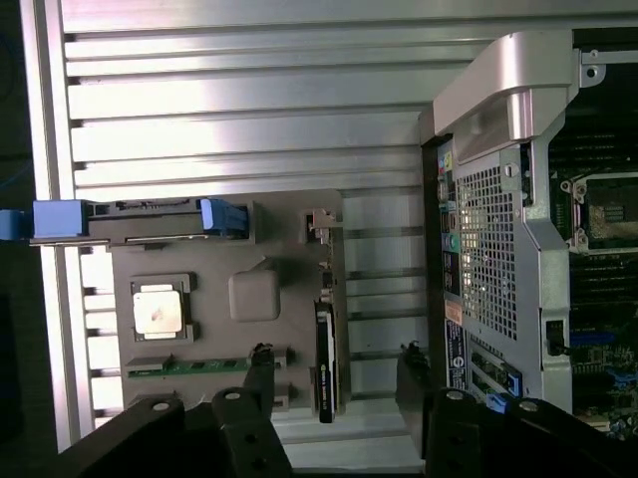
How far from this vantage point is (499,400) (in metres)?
0.256

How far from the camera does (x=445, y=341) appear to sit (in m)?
0.368

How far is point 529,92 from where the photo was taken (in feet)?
0.699

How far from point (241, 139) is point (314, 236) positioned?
0.118 m

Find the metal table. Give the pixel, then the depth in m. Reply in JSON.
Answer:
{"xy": [250, 120], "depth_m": 0.372}

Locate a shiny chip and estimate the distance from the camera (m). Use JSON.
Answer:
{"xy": [159, 308], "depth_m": 0.354}

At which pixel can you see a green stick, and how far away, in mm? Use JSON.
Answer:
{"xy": [188, 365], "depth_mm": 360}

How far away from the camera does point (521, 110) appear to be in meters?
0.217

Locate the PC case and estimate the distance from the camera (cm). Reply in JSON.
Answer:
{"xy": [497, 248], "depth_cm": 26.1}

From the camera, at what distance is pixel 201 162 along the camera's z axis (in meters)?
0.373

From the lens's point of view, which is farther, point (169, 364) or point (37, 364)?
point (37, 364)

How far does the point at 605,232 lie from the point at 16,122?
4.978 ft

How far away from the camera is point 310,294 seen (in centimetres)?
37.5

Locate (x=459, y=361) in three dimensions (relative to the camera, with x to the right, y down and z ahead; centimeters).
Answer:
(13.3, 11.2, 36.8)

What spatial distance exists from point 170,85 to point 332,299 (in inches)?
10.06

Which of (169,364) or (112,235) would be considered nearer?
(112,235)

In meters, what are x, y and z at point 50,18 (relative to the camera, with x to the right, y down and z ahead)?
(-0.255, -0.214, 0.369)

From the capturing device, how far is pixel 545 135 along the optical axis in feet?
0.738

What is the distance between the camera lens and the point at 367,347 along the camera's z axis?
0.384 m

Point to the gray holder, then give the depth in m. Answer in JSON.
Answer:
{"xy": [289, 231], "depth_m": 0.372}

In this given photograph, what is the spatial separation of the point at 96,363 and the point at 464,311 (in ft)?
1.130

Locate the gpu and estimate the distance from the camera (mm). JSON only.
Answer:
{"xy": [325, 361], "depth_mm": 301}
